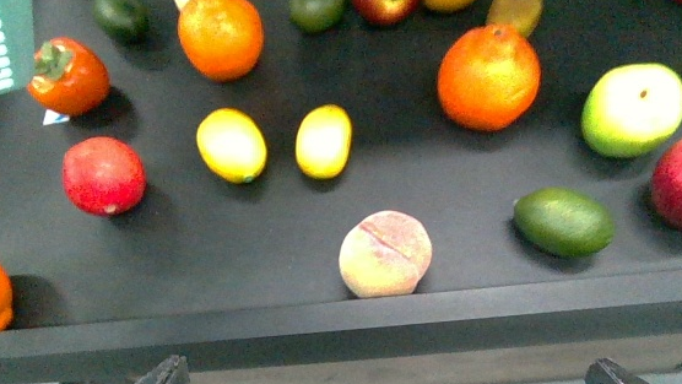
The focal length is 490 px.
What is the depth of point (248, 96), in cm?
55.5
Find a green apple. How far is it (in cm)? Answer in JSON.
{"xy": [634, 109], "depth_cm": 41.9}
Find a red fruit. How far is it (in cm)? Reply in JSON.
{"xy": [104, 174], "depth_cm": 45.6}
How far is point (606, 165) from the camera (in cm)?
45.5
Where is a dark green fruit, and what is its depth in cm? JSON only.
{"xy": [563, 222], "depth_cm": 39.5}
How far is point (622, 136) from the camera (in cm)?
42.9
